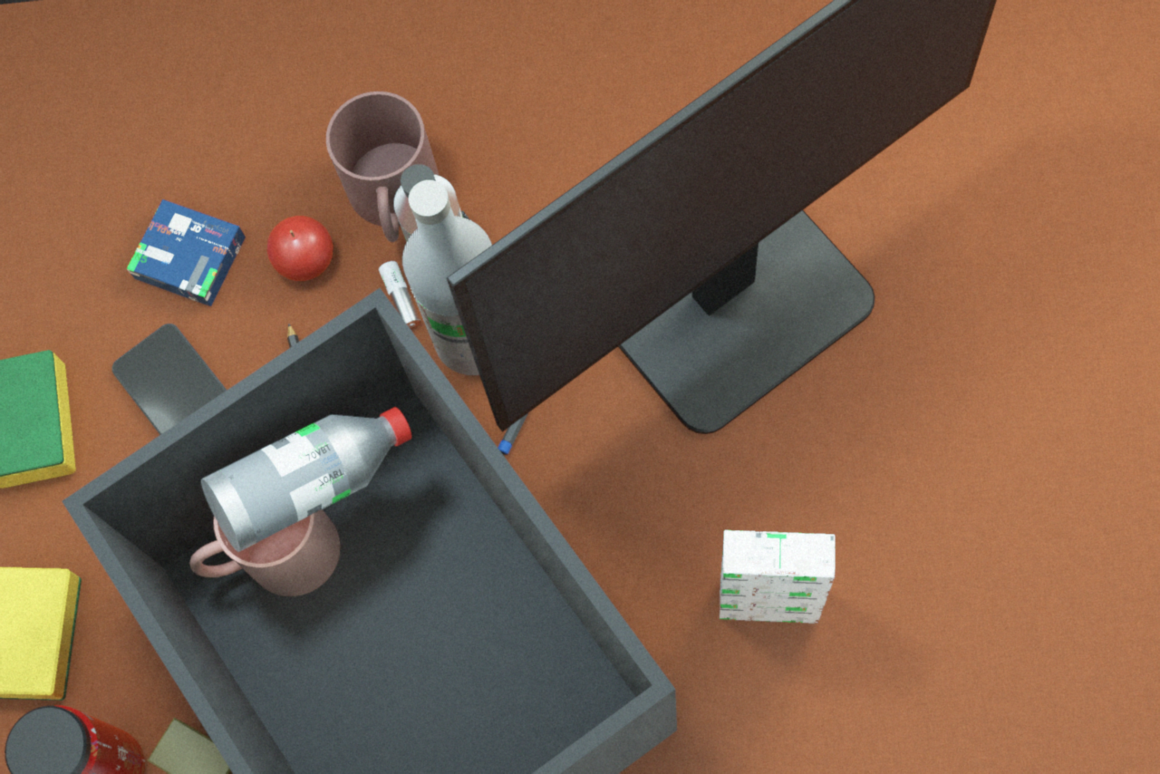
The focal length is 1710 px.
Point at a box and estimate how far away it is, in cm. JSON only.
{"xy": [186, 252], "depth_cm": 161.3}
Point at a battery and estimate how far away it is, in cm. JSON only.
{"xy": [400, 294], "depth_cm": 159.5}
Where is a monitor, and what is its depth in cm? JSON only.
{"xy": [716, 221], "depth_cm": 135.7}
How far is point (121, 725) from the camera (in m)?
1.495
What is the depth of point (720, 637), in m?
1.489
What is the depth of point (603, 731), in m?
1.251
